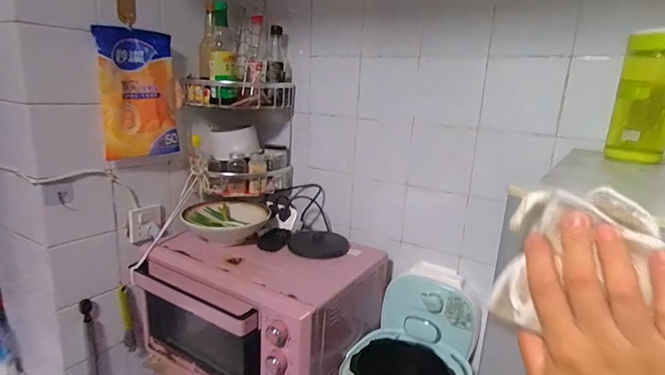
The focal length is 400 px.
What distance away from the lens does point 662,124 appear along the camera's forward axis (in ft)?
1.875

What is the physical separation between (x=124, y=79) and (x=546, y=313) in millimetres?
916

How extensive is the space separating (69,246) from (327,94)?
0.711 meters

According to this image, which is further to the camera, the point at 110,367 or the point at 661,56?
the point at 110,367

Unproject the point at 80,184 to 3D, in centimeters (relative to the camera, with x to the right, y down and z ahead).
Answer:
(-55.2, -0.7, 86.7)

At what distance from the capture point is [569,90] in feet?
2.486

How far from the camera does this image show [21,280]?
3.280ft

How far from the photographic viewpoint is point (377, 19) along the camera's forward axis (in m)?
0.931

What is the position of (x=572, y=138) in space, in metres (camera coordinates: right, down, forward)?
(0.463, -0.094, 0.764)

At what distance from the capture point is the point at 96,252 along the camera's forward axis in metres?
0.958

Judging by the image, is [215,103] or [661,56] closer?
[661,56]

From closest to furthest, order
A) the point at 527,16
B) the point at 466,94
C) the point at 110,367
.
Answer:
1. the point at 527,16
2. the point at 466,94
3. the point at 110,367

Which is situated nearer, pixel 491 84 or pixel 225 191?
pixel 491 84

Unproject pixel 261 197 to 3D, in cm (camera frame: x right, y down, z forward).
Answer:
(-19.2, 2.7, 107.5)

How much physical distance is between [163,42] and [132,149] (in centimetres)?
26.8

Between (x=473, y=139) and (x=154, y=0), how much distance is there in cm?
79.9

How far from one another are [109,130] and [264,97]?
1.168 feet

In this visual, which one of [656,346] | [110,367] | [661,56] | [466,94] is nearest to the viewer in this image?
[656,346]

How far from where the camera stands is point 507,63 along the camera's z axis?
811mm

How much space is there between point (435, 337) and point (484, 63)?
61.1 centimetres

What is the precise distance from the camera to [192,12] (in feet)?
3.302

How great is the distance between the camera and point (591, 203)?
26.6cm

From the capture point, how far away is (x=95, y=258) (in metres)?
0.974
